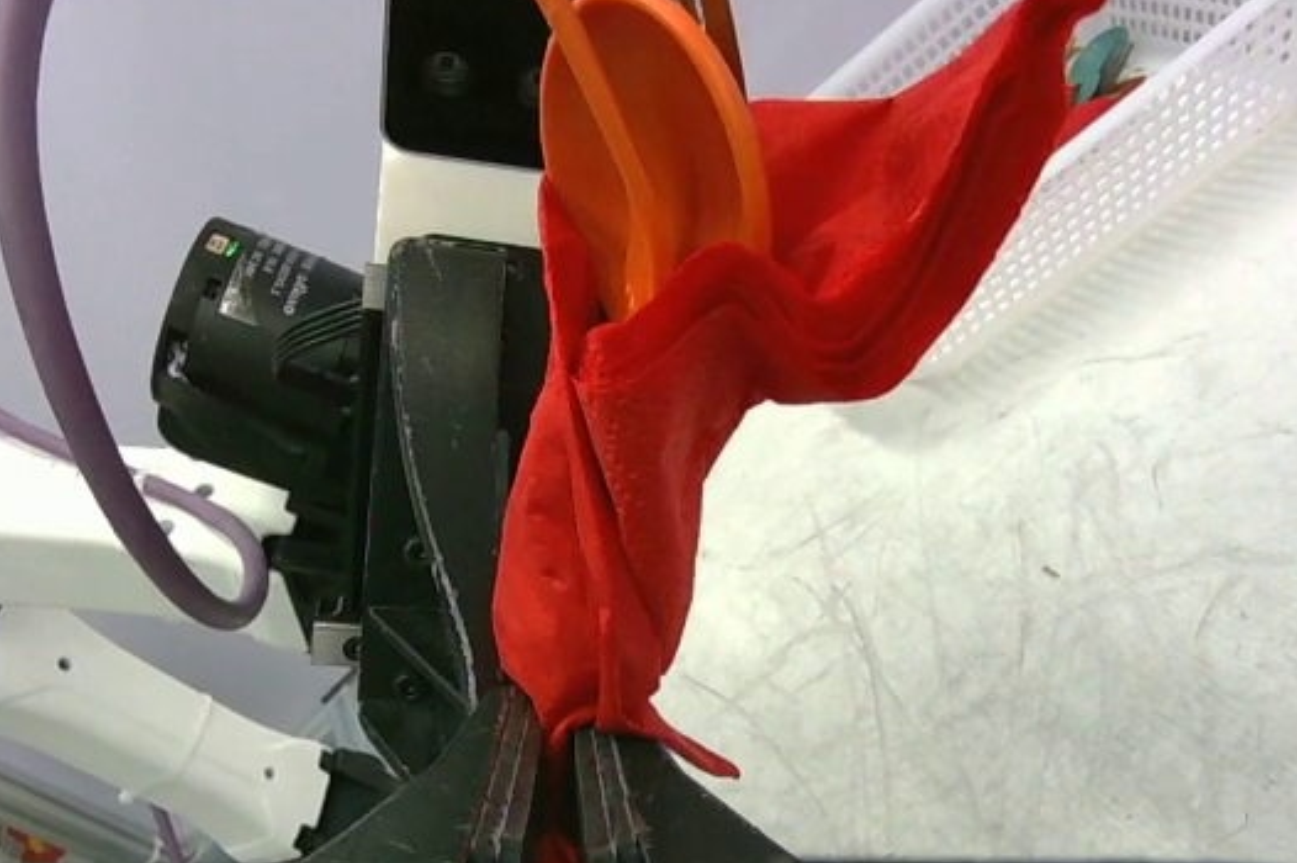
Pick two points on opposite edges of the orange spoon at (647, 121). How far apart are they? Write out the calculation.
Actual size ≈ 2.2 cm
Opposite edges: (545, 165), (735, 84)
Size in pixels = sqrt((735 - 545)^2 + (165 - 84)^2) = 207 px
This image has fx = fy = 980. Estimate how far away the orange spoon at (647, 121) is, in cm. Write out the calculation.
Depth = focal length * actual size / size in pixels = 980 * 2.2 / 207 = 10.4 cm
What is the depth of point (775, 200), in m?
0.103
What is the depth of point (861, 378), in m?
0.104
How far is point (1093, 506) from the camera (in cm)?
50.9
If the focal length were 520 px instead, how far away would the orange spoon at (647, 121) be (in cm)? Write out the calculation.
Depth = focal length * actual size / size in pixels = 520 * 2.2 / 207 = 5.5 cm
